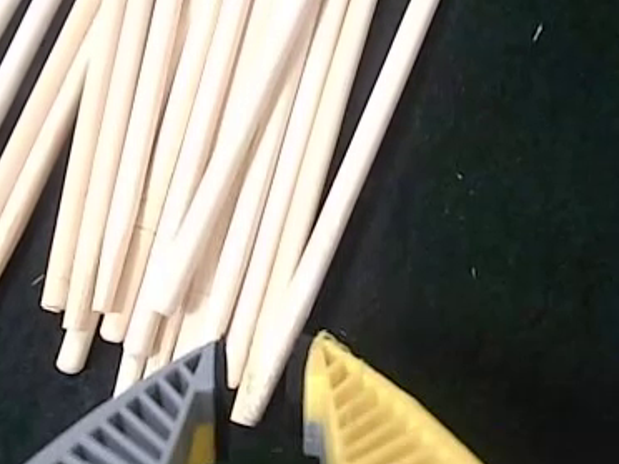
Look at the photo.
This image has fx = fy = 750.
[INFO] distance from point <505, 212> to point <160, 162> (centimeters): 7
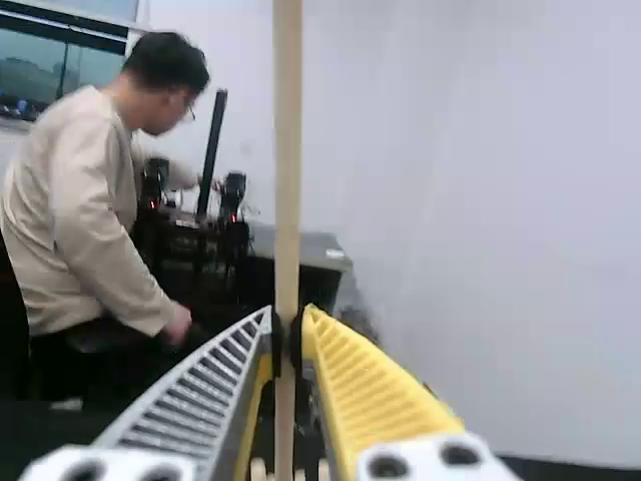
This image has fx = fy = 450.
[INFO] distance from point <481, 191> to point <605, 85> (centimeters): 50
